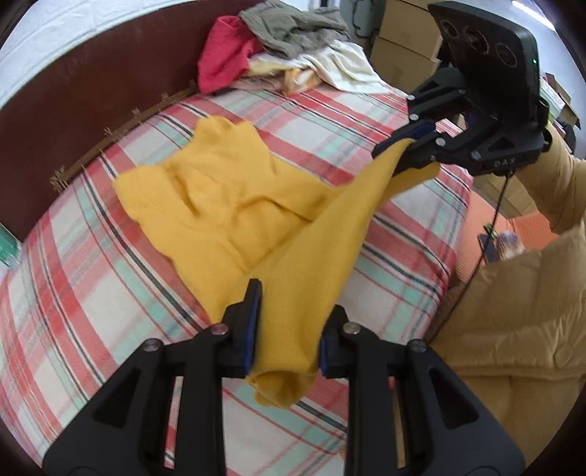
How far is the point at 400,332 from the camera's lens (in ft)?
0.69

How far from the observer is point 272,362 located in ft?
0.29

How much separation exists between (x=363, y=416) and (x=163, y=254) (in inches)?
10.10

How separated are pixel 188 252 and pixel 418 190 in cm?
33.6

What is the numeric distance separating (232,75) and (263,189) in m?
0.29

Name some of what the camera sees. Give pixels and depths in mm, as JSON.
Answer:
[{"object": "yellow garment", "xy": [227, 205], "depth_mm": 263}]

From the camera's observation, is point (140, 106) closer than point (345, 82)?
Yes

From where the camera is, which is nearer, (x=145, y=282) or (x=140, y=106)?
(x=145, y=282)

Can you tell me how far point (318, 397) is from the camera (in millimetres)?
180

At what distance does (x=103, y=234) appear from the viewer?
0.817 feet

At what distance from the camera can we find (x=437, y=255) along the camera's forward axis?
0.843ft

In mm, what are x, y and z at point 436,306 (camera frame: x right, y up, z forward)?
(189, -92, 228)

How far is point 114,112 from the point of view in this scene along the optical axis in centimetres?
28.6

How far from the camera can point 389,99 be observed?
18.39 inches

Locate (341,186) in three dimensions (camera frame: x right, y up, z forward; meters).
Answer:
(0.074, 0.064, 0.295)

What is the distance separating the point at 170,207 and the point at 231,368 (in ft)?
0.77

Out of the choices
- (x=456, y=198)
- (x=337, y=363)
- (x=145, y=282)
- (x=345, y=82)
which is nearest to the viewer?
(x=337, y=363)

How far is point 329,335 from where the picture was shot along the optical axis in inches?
3.26
